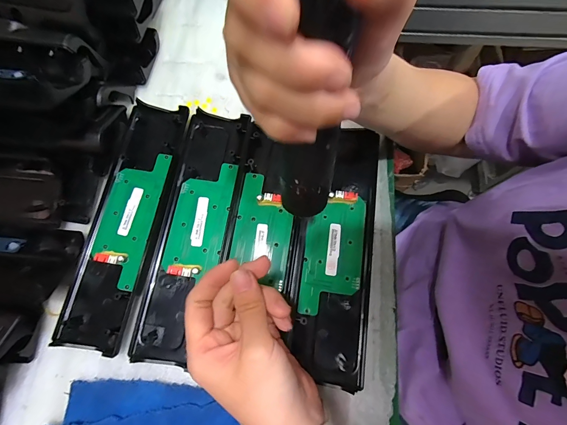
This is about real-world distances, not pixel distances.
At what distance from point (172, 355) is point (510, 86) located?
0.377m

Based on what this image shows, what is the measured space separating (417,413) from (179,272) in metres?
0.343

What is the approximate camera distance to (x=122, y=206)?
301 mm

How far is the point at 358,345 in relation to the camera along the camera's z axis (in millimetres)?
267

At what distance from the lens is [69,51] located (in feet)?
0.878

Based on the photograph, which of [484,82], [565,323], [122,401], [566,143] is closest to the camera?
[565,323]

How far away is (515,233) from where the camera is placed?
23.2 centimetres

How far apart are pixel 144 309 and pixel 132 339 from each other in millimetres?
27

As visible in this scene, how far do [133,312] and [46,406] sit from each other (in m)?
0.104

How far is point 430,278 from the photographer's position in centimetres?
36.2

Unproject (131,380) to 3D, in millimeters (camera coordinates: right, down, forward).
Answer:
(-132, 147, 262)

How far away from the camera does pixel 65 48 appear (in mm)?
265

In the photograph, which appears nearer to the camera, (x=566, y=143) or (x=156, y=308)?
(x=566, y=143)

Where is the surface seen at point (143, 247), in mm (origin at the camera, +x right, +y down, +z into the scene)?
(-135, 34, 291)

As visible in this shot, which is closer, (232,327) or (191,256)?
(232,327)

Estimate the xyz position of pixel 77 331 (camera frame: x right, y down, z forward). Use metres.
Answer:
(-0.186, 0.107, 0.270)

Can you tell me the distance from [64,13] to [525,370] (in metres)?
0.489

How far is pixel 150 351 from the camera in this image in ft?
0.865

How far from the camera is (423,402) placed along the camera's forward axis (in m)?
0.363

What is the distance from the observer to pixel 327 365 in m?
0.265

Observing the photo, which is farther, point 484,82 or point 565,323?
point 484,82

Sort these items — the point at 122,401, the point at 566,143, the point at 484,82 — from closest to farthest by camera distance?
1. the point at 566,143
2. the point at 122,401
3. the point at 484,82

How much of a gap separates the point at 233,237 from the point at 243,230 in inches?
0.45
